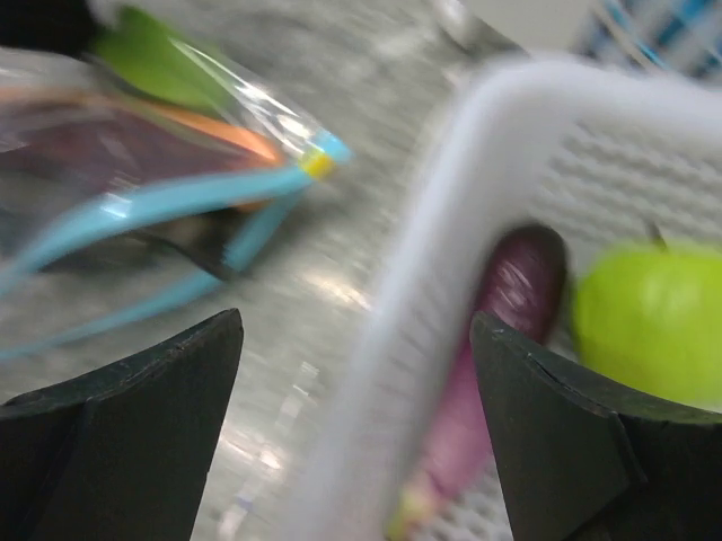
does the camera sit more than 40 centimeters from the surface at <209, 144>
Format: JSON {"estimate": false}
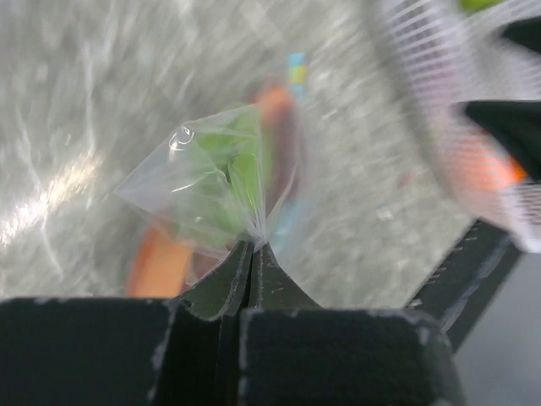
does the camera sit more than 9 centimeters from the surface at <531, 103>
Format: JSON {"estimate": true}
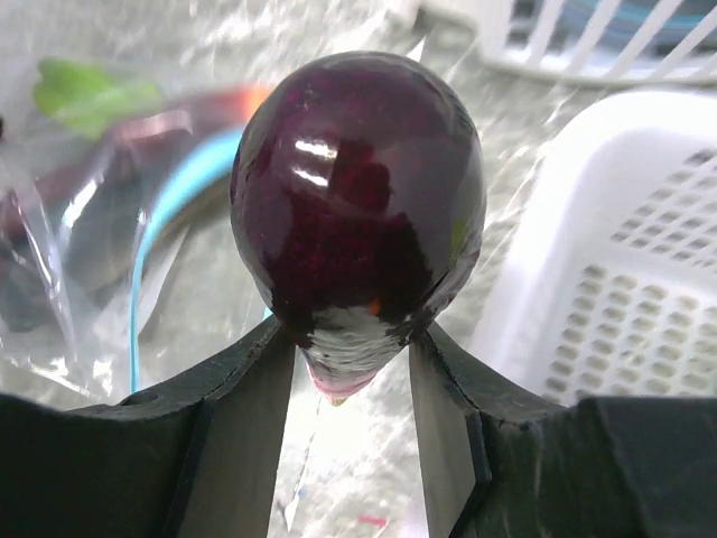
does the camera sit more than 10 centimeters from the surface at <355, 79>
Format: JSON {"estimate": false}
